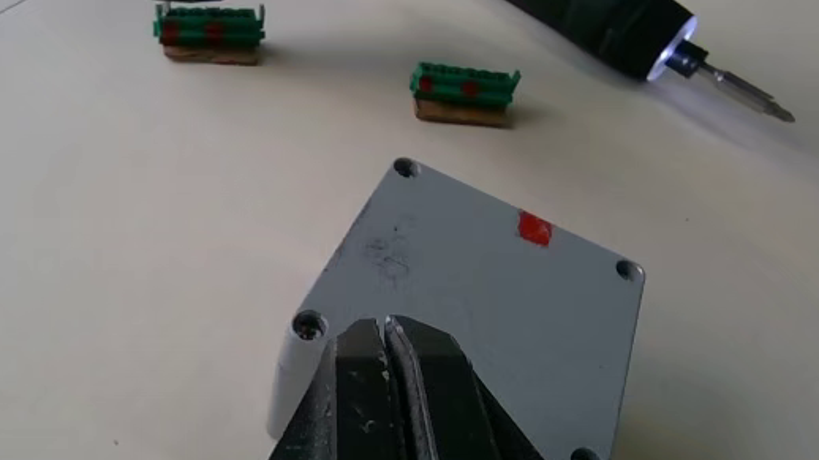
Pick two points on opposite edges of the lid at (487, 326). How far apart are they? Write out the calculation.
Real size ≈ 8.2 cm
Edge pixels: (309, 292), (629, 353)
Apparent size = √((629 − 309)² + (353 − 292)²) = 326 px
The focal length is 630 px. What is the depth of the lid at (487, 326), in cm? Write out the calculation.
Depth = focal length × real size / apparent size = 630 × 8.2 / 326 = 15.8 cm
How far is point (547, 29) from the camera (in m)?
0.343
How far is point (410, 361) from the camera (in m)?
0.077
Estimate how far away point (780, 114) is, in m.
0.310
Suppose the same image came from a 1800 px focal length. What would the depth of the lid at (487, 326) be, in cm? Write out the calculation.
Depth = focal length × real size / apparent size = 1800 × 8.2 / 326 = 45.3 cm
